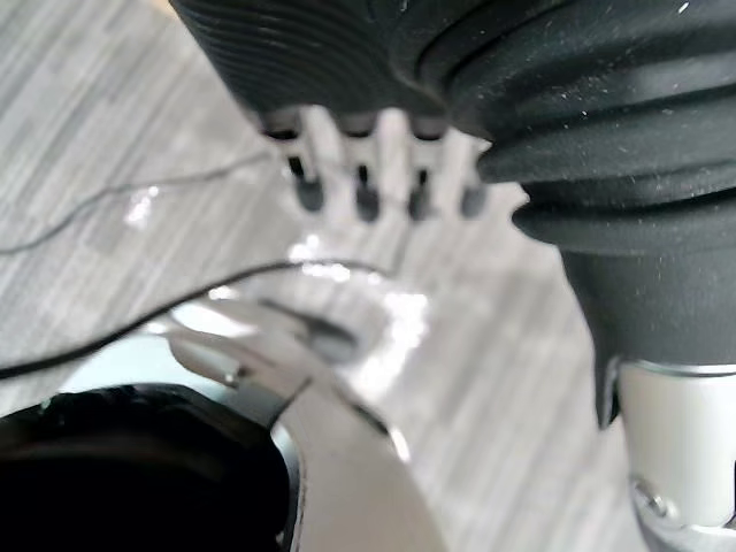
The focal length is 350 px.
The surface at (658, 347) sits 66 mm from the camera.
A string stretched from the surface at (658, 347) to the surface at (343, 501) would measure 133 mm.
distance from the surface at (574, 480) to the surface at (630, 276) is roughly 695 mm
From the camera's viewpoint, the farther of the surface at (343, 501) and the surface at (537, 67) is the surface at (343, 501).
